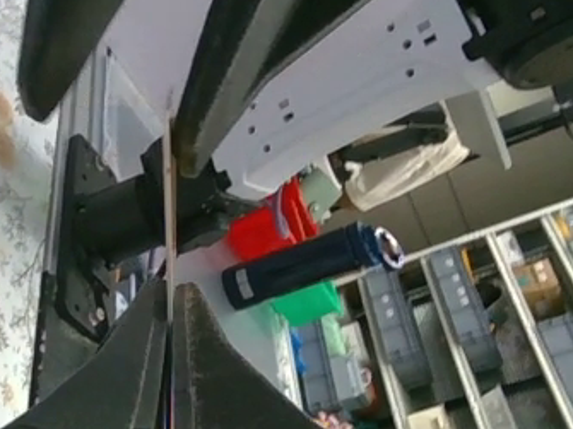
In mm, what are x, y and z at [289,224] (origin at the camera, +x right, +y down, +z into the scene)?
(0, 15, 1110)

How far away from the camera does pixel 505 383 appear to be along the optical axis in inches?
178.46

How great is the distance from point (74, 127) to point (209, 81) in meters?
0.58

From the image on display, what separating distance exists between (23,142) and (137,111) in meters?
0.29

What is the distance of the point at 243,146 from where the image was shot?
1.755 ft

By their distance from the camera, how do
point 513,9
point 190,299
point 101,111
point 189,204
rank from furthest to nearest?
point 101,111 → point 189,204 → point 513,9 → point 190,299

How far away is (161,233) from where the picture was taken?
57.4 cm

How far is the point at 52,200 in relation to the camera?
0.58 meters

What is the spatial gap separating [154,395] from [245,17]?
65 mm

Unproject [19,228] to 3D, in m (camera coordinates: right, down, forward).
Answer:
(-0.196, 0.010, 0.517)

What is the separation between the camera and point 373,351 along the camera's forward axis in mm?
5025

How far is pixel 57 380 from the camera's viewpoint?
489 millimetres

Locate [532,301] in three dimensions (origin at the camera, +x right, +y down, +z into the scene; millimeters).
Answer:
(1467, 527, 4727)

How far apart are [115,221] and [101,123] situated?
189 mm

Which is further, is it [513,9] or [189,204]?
[189,204]

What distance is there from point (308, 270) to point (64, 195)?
1.292 feet

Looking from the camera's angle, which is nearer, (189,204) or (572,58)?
(572,58)

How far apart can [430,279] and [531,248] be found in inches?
25.82

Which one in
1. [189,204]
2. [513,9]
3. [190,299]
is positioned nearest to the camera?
[190,299]

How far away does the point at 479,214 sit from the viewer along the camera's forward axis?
17.303 ft

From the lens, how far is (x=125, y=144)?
782mm

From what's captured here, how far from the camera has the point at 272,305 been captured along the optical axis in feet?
3.60

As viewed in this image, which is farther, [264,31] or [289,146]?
[289,146]
